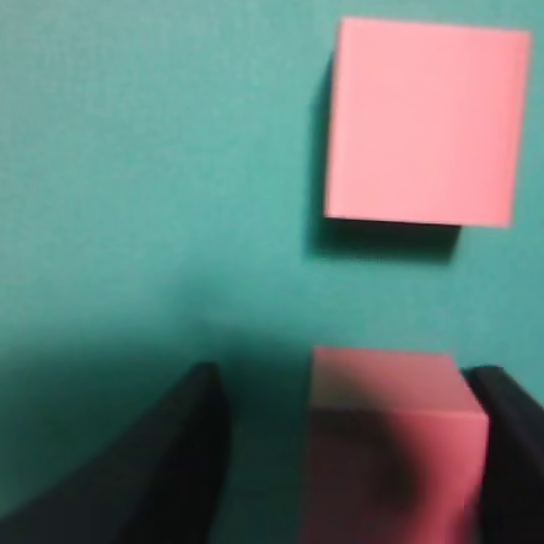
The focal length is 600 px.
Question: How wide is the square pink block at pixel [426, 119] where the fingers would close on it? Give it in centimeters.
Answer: Measured across, the square pink block at pixel [426, 119] comes to 3.0 cm.

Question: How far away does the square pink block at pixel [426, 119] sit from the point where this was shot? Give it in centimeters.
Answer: From the viewpoint of this photo, the square pink block at pixel [426, 119] is 9.5 cm away.

